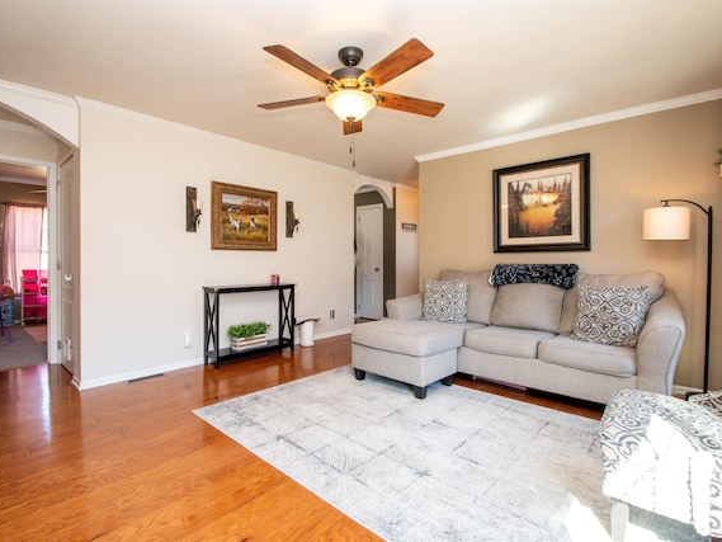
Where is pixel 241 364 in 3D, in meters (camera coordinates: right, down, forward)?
(-1.28, 1.01, 3.98)

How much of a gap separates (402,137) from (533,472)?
3.34 meters

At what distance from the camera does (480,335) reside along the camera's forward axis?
10.8ft

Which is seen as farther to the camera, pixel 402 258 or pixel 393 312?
pixel 402 258

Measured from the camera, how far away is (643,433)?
4.69ft

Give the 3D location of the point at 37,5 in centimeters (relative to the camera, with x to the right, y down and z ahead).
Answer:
(-172, -141, 199)

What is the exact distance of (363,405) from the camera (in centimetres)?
287

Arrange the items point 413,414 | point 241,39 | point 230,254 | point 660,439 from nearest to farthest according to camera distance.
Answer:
point 660,439 → point 241,39 → point 413,414 → point 230,254

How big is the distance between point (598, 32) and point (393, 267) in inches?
190

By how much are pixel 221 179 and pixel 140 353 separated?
1974 mm

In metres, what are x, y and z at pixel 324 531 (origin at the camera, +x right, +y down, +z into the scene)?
(-0.15, 1.09, 1.55)

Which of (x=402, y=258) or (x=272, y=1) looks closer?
(x=272, y=1)

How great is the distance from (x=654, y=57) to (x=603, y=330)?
6.34ft

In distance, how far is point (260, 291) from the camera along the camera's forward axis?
449cm

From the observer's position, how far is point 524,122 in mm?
3645

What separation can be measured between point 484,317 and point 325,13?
2.96 m

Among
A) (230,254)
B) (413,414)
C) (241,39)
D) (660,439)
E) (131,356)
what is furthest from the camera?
(230,254)

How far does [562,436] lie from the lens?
235 centimetres

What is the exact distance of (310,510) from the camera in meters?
1.68

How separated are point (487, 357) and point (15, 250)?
833 cm

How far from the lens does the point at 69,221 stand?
3.69 metres

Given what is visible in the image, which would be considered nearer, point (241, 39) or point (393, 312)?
point (241, 39)

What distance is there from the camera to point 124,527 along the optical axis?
62.3 inches
